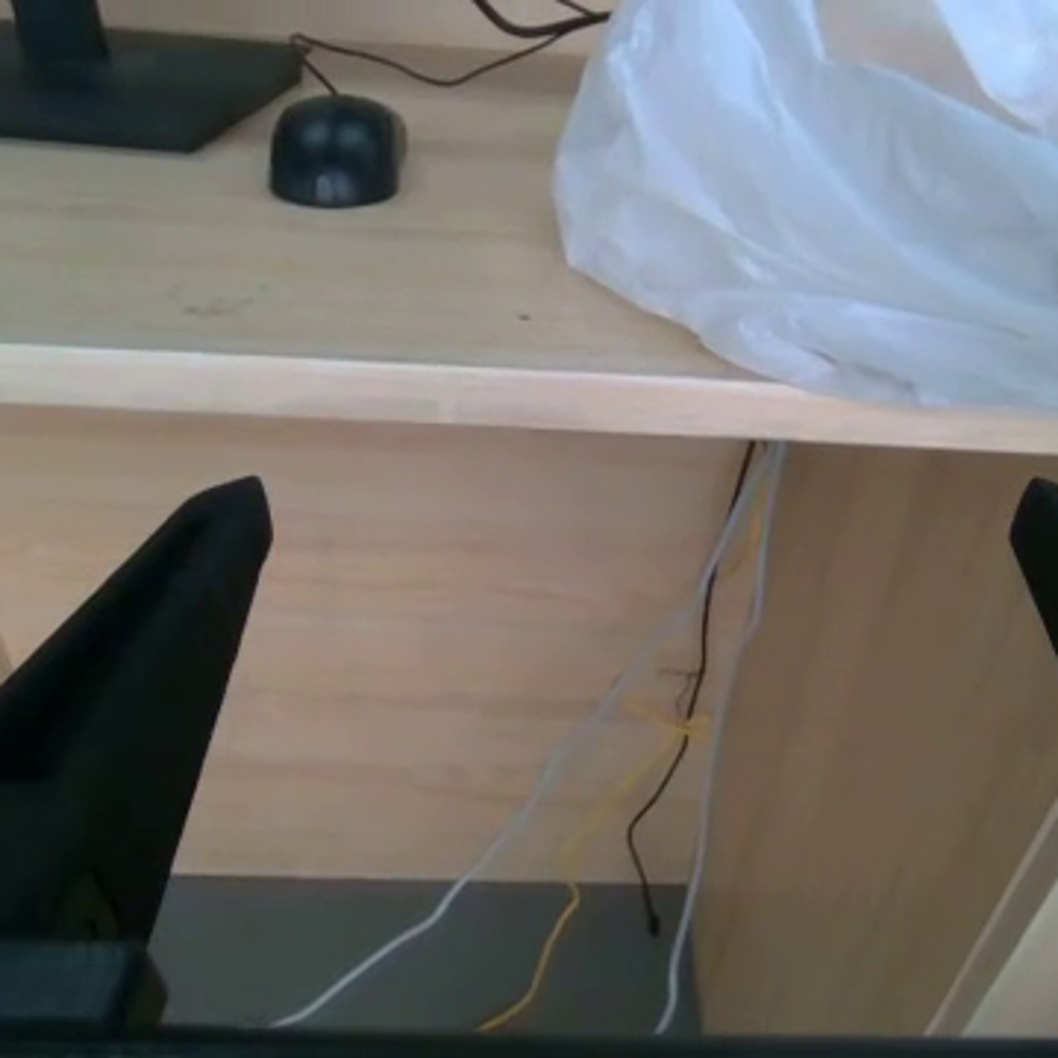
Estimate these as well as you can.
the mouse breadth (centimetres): 5.1
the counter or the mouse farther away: mouse
